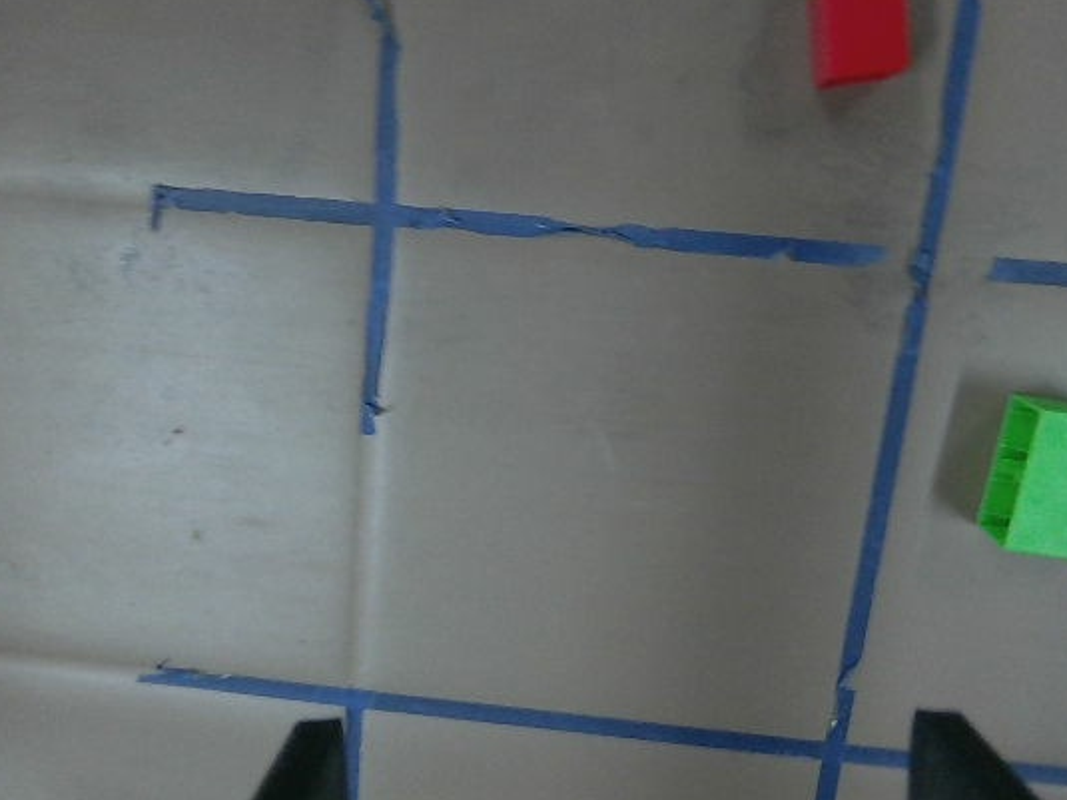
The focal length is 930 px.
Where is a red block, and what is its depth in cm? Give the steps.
Position in the image: (858, 8)
Opposite edges: (809, 7), (905, 2)
Size in the image = √((905 − 809)² + (7 − 2)²) = 96 px
Actual size ≈ 3.6 cm
Distance = focal length × actual size / size in the image = 930 × 3.6 / 96 = 34.9 cm
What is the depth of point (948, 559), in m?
0.434
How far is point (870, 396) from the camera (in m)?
0.419
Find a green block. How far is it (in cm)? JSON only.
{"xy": [1050, 503], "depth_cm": 39.0}
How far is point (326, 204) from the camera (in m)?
0.417
